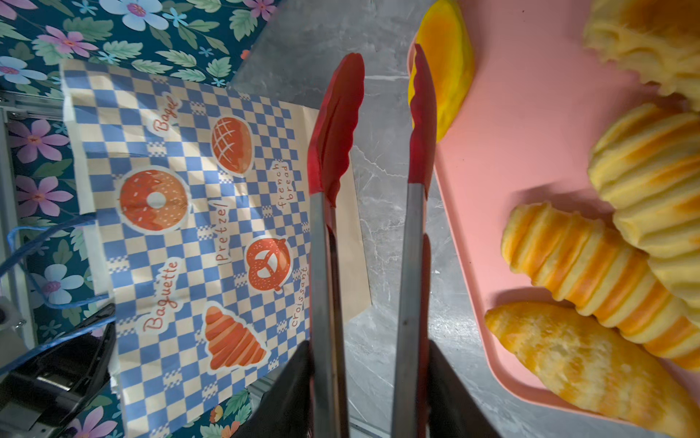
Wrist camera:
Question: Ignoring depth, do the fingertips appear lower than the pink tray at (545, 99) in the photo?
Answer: Yes.

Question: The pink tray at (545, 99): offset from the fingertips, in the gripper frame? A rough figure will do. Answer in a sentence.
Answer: Measured from the fingertips in the end effector's frame, the pink tray at (545, 99) lies 6 inches right, 3 inches up and 7 inches forward.

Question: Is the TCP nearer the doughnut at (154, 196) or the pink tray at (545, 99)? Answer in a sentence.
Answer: Comparing the doughnut at (154, 196) with the pink tray at (545, 99), the fingertips are nearer to the doughnut.

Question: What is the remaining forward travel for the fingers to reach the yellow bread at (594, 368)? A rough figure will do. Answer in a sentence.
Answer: Along the gripper's pointing direction, the yellow bread at (594, 368) lies ahead of the fingertips by 2 inches.

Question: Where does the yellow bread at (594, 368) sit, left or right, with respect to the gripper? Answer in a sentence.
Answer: Relative to the gripper, the yellow bread at (594, 368) is on the right.

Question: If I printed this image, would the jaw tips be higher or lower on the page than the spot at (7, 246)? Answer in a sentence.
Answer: The jaw tips are lower in the image.

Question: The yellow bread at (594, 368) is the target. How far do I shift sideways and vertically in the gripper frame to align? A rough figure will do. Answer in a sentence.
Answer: The alignment correction needed for the yellow bread at (594, 368) in the gripper's own frame is 7 inches right and 4 inches down.

